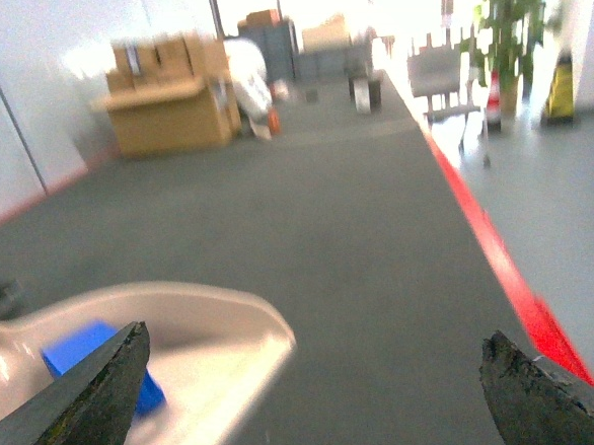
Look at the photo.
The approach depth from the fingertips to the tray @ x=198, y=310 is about 15 centimetres.
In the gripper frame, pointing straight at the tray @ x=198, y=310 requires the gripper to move down.
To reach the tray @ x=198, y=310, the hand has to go left.
